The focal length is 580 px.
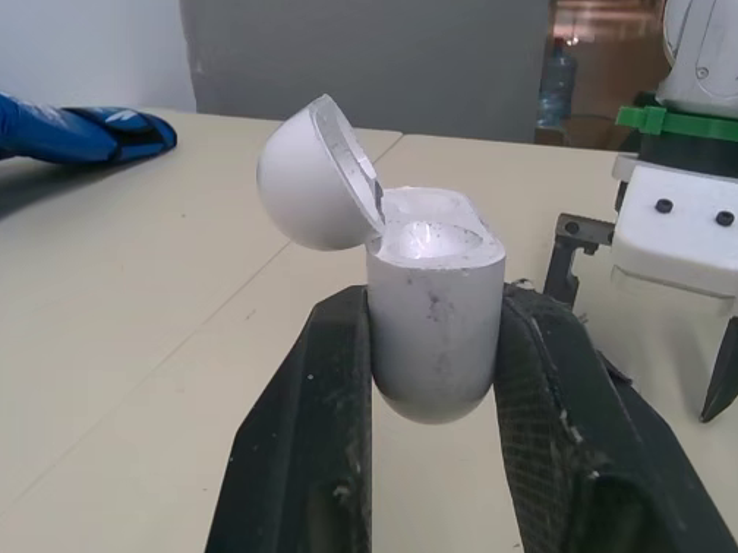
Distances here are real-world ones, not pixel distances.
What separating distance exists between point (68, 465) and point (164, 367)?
73 millimetres

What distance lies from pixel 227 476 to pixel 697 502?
0.049 meters

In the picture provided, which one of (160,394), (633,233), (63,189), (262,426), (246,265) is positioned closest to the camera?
(262,426)

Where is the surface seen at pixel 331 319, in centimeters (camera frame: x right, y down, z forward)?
(-0.5, 0.6, 8.3)

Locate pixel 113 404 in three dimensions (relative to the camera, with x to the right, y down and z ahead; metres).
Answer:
(-0.133, 0.067, 0.308)

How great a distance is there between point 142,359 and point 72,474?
0.083m

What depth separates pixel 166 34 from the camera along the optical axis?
87.3cm

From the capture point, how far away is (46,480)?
0.265 metres

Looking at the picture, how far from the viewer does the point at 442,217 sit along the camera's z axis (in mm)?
87

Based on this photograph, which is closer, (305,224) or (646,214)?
(305,224)

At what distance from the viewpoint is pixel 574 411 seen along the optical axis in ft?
0.208

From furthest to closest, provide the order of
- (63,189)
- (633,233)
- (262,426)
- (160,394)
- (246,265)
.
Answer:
(63,189) > (246,265) > (160,394) > (633,233) > (262,426)

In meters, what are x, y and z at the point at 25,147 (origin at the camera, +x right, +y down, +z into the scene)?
(-0.304, -0.115, 0.514)

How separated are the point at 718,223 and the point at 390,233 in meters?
0.173

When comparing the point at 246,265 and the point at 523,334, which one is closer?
the point at 523,334

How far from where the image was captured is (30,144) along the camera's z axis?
1.691 ft

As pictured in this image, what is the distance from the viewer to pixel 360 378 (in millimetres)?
72

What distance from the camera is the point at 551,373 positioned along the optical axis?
0.224 ft

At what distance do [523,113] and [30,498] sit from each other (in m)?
0.769

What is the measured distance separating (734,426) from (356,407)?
0.275 meters

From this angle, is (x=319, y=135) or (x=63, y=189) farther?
(x=63, y=189)

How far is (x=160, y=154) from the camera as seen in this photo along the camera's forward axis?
2.200 feet

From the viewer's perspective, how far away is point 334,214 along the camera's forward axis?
83 mm
